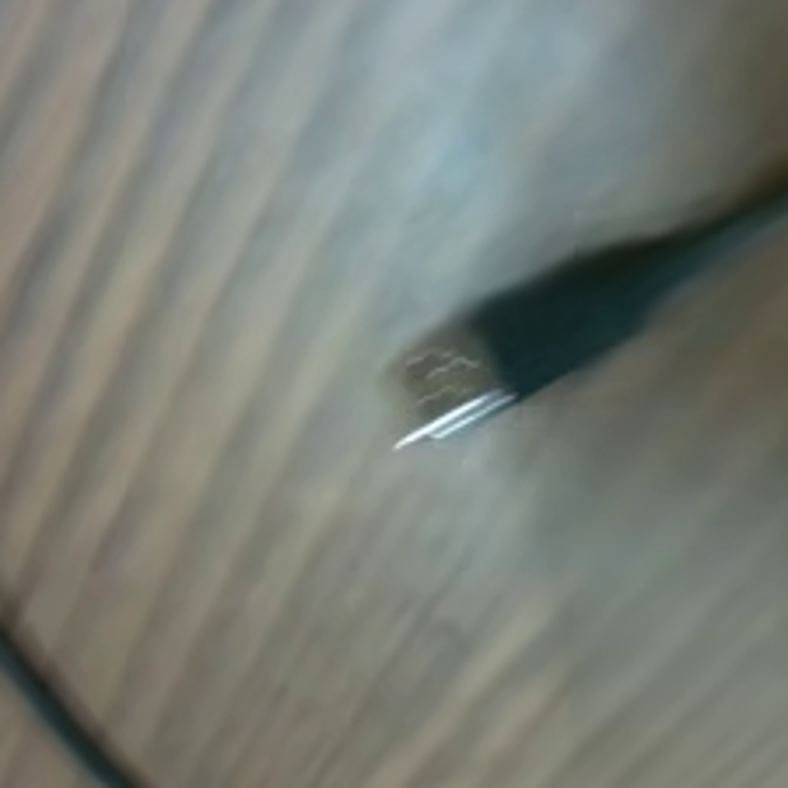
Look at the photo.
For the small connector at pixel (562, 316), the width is 0.014 m.
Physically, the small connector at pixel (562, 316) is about 0.048 m in length.
